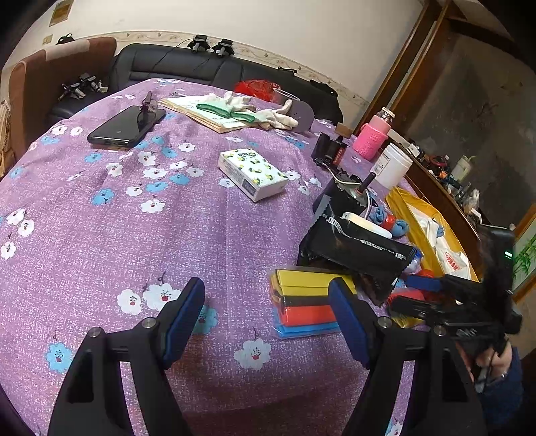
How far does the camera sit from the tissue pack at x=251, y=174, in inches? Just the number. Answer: 8.6
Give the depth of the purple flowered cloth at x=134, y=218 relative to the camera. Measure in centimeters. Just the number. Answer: 15.0
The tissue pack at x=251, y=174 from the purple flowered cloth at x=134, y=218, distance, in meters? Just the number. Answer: 0.128
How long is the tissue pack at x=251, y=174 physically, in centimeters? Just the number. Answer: 8.3
